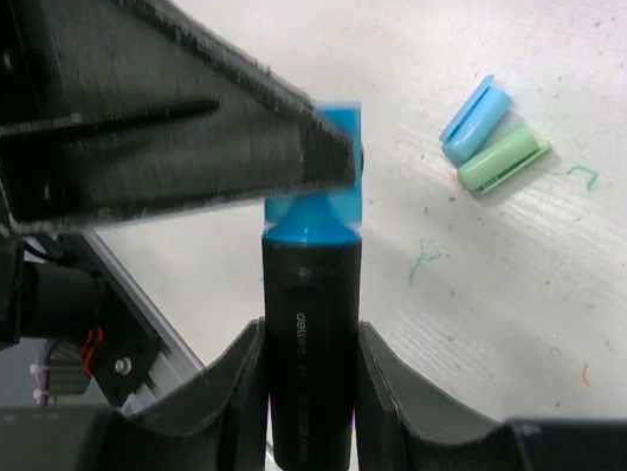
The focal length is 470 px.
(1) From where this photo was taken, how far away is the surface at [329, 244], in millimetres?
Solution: Estimated at 116 mm.
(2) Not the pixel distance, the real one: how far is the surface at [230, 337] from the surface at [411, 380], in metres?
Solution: Close to 0.248 m.
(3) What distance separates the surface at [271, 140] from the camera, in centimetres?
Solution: Close to 11.3 cm.
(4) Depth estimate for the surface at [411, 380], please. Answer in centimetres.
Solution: I'd estimate 9.7 cm.
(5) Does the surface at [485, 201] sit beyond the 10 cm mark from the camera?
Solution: Yes.
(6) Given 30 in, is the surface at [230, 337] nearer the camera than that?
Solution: Yes.
